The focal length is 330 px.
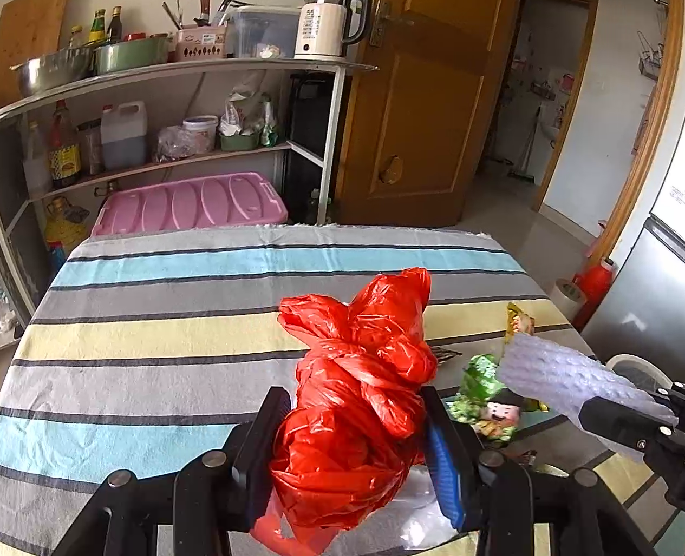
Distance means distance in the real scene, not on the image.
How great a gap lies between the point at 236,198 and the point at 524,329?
32.41 inches

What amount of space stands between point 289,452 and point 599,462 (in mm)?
267

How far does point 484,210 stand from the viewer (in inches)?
80.08

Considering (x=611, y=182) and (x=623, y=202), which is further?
(x=611, y=182)

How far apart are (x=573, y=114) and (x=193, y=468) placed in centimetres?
276.4

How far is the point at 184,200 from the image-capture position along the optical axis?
0.857m

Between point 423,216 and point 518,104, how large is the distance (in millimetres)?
2393

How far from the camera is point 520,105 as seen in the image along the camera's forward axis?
275.7 centimetres

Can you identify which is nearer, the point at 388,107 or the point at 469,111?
the point at 388,107

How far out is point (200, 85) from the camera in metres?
0.990

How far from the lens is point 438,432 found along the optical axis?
0.277 ft

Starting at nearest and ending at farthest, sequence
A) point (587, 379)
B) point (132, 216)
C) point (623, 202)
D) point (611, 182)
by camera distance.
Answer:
1. point (587, 379)
2. point (132, 216)
3. point (623, 202)
4. point (611, 182)

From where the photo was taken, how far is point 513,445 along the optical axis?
196 millimetres

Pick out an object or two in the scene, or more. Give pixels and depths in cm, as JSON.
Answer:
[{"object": "striped tablecloth", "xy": [152, 341], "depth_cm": 23.3}, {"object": "crumpled red plastic bag", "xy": [358, 406], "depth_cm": 8.8}, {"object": "wooden door", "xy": [429, 92], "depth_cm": 112.0}]

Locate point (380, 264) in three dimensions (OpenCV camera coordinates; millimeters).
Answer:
(41, -15, 363)

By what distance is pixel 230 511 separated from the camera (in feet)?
0.190

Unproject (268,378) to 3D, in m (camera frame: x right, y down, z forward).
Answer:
(-0.053, 0.070, 0.224)

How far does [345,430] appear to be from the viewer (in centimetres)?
8.2
